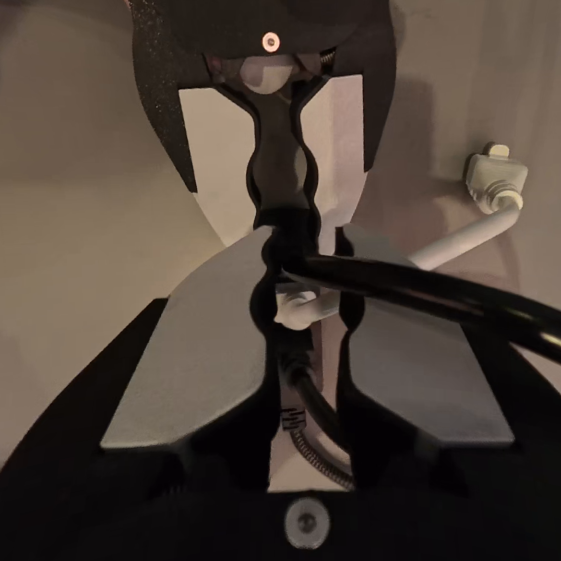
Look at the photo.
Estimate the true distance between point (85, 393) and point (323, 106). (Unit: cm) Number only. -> 12.7
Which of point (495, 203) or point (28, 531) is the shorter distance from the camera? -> point (28, 531)
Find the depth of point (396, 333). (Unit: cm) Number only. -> 8.4
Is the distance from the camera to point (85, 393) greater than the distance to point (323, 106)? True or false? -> False.
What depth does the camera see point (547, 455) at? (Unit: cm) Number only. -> 6.0
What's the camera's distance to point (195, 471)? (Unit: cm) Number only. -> 6.3
